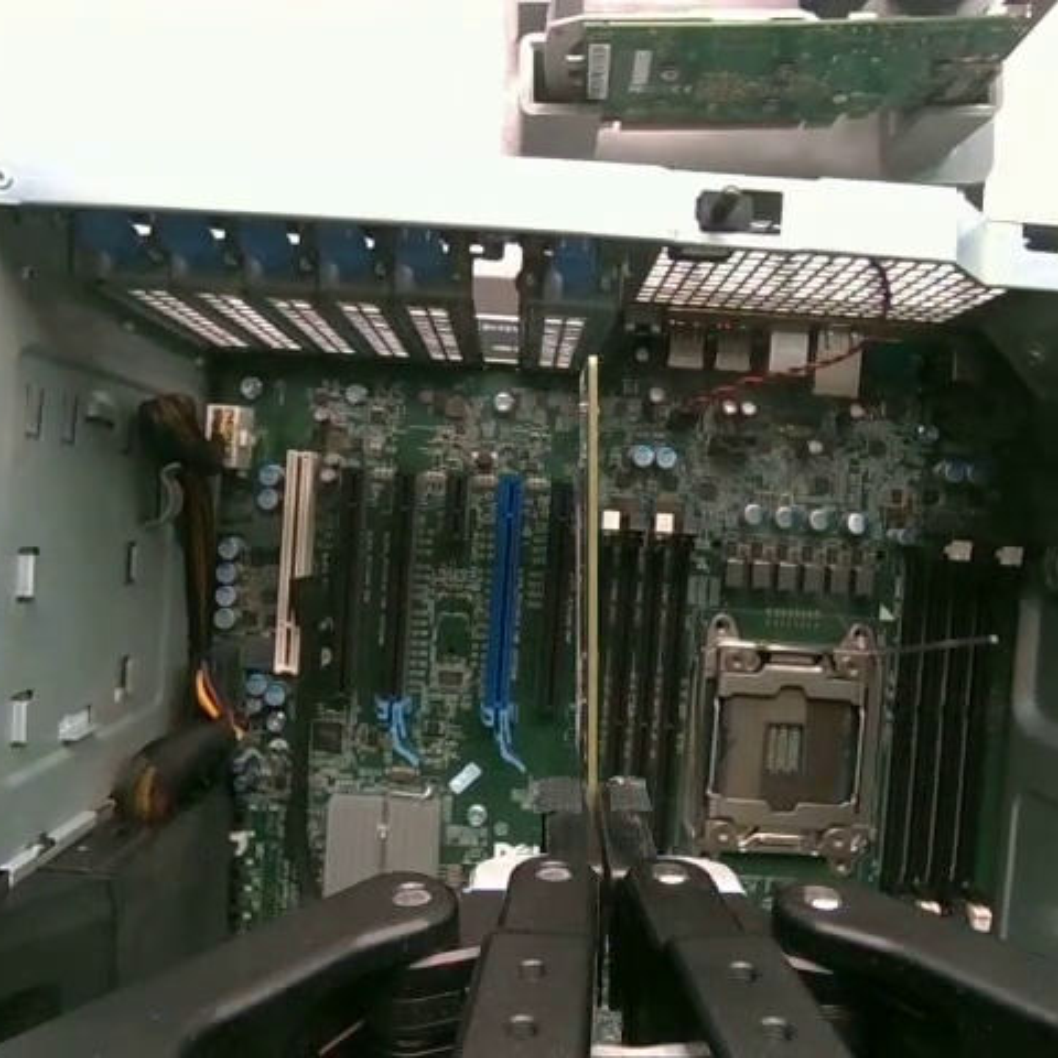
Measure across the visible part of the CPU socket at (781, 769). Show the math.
Actual span: about 8.3 cm
Edge pixels: (775, 851), (791, 644)
Span in pixels = sqrt((791 - 775)^2 + (851 - 644)^2) = 208 px
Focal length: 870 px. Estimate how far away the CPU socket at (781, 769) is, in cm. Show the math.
Depth = focal length * actual span / span in pixels = 870 * 8.3 / 208 = 34.7 cm
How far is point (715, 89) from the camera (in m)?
0.316
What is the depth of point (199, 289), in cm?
24.4
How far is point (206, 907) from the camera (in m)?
0.301
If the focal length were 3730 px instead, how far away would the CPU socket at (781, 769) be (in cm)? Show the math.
Depth = focal length * actual span / span in pixels = 3730 * 8.3 / 208 = 148.8 cm
